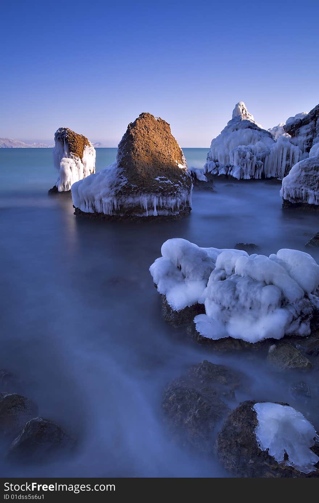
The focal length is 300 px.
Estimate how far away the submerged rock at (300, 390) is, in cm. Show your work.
Edge pixels: (290, 389), (310, 389)
True size ≈ 18.8 cm
Size in the image = 310 - 290 = 20 px
Distance from the camera = focal length × true size / size in the image = 300 × 18.8 / 20 = 282.0 cm
